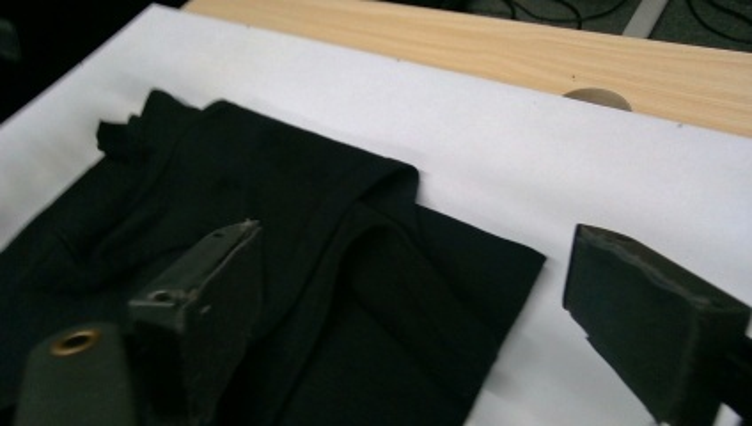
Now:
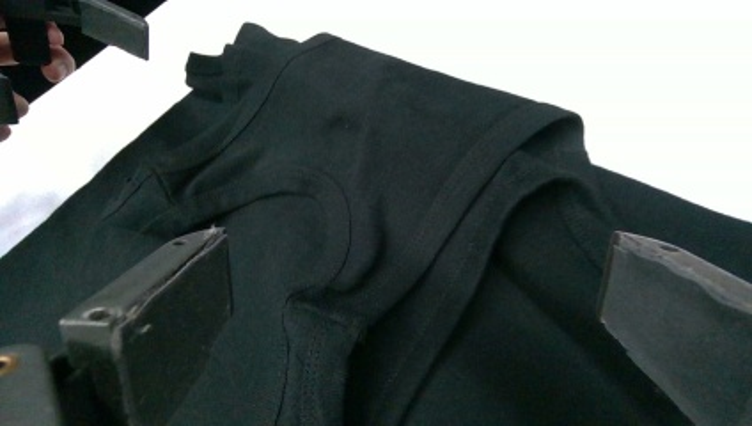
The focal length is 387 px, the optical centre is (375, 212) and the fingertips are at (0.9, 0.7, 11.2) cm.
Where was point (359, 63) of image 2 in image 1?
[242, 130]
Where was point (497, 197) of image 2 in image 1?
[338, 242]
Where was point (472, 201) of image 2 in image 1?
[325, 245]
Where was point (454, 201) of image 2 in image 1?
[312, 245]
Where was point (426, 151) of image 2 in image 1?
[291, 205]
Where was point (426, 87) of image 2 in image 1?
[294, 150]
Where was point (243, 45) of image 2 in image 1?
[149, 113]
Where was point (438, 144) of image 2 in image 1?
[300, 199]
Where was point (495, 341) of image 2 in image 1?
[346, 354]
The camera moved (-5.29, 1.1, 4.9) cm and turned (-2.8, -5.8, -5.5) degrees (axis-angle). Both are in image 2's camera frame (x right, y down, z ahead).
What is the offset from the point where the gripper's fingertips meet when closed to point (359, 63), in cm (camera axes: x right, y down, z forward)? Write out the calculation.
Match in image 1: (242, 130)
Lens distortion: small
Corrected for the turn = (242, 130) rotated by (2.8, 5.8, 5.5) degrees = (292, 102)
Disparity in x = 292 - 359 = -67 px
Pixels from centre = 292 - 375 = -83 px
Depth = (focal length × move right - pixels from centre × move ahead) / disparity = (387 × (-5.29) - (-83) × 4.9) / (-67) = (-2047.23 - (-406.7)) / (-67) = -1640.53 / (-67) = 24.5 cm
Right of the camera = (x - centre x) × depth / focal length = (359 - 375) × 24.5 / 387 = -1.0 cm
Down from the camera = (y - centre y) × depth / focal length = (63 - 212) × 24.5 / 387 = -9.4 cm
Offset = (right, down, depth) - fingertips = (-1.0, -9.4, 24.5) - (0.9, 0.7, 11.2) = (-1.9, -10.1, 13.3) cm
Between the fingers? no
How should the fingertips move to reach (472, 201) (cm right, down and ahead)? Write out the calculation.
Match in image 1: (325, 245)
Lens distortion: small
Corrected for the turn = (325, 245) rotated by (2.8, 5.8, 5.5) degrees = (362, 223)
Disparity in x = 362 - 472 = -110 px
Pixels from centre = 362 - 375 = -13 px
Depth = (focal length × move right - pixels from centre × move ahead) / disparity = (387 × (-5.29) - (-13) × 4.9) / (-110) = (-2047.23 - (-63.7)) / (-110) = -1983.53 / (-110) = 18.0 cm
Right of the camera = (x - centre x) × depth / focal length = (472 - 375) × 18.0 / 387 = 4.5 cm
Down from the camera = (y - centre y) × depth / focal length = (201 - 212) × 18.0 / 387 = -0.5 cm
Offset = (right, down, depth) - fingertips = (4.5, -0.5, 18.0) - (0.9, 0.7, 11.2) = (3.6, -1.2, 6.8) cm
Between the fingers? no
